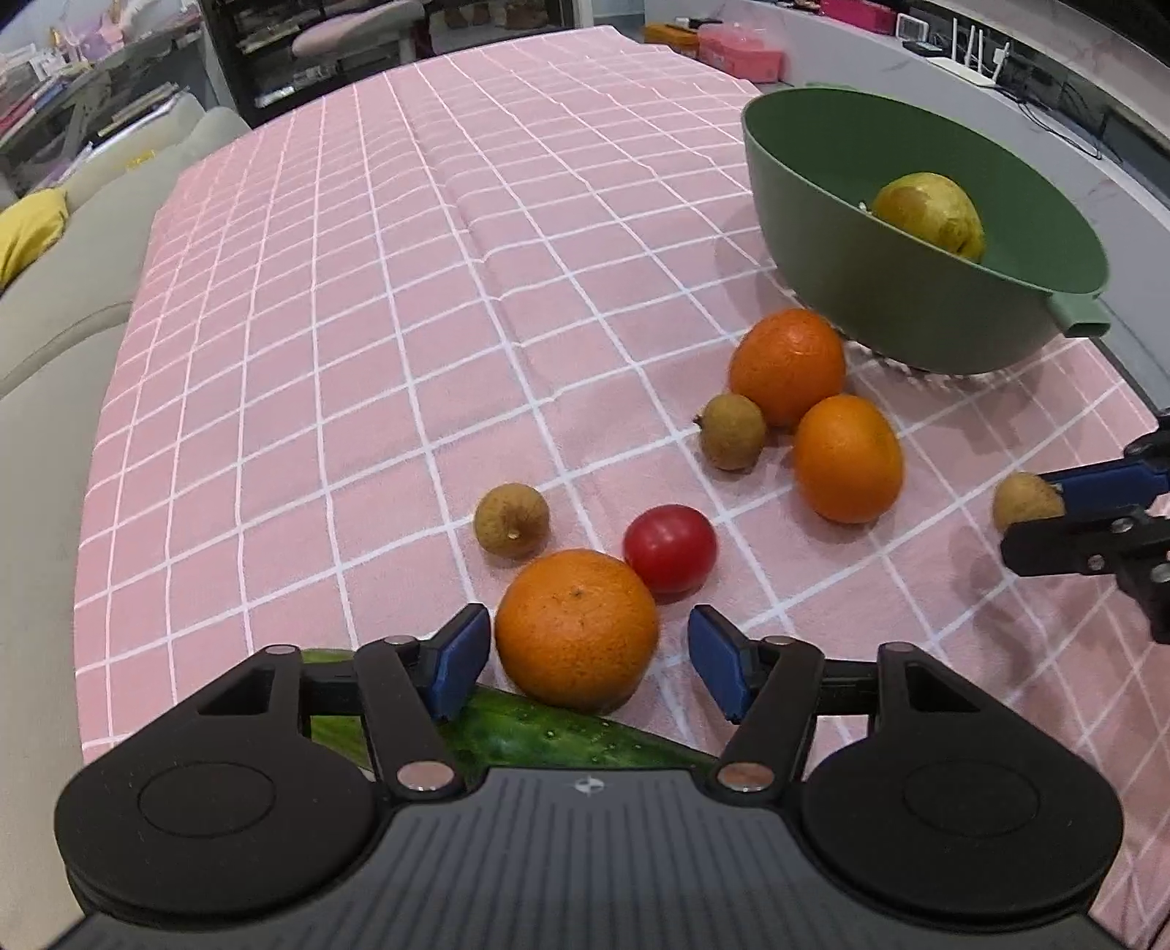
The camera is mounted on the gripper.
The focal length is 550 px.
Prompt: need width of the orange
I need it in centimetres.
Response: 4.4

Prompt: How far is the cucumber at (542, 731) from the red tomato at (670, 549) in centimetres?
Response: 6.7

